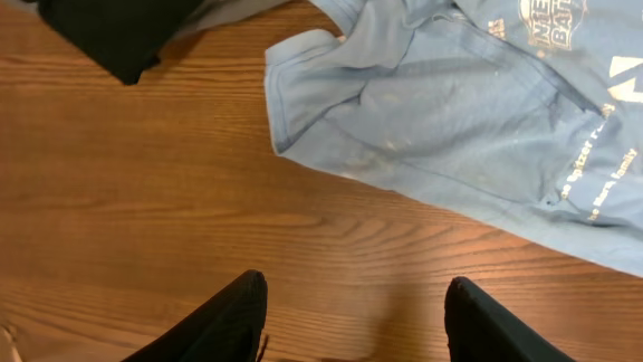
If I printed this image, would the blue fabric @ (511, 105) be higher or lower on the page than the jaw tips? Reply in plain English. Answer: In the image, the blue fabric @ (511, 105) appears higher than the jaw tips.
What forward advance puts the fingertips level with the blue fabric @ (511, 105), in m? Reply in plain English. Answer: In the pointing direction, the distance still to close between the jaws and the blue fabric @ (511, 105) is 0.245 m.
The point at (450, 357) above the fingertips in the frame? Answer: No.
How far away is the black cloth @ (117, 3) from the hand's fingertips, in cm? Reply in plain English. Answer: Straight-line range from the fingertips to the black cloth @ (117, 3): 29.0 cm.
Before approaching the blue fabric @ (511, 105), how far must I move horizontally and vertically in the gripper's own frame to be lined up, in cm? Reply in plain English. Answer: The alignment correction needed for the blue fabric @ (511, 105) in the gripper's own frame is 13.8 cm right and 2.6 cm down.
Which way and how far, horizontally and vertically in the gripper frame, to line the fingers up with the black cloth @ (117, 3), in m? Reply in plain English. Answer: The sideways and vertical offset from the gripper's axis to the black cloth @ (117, 3) is 0.179 m left and 0.060 m up.
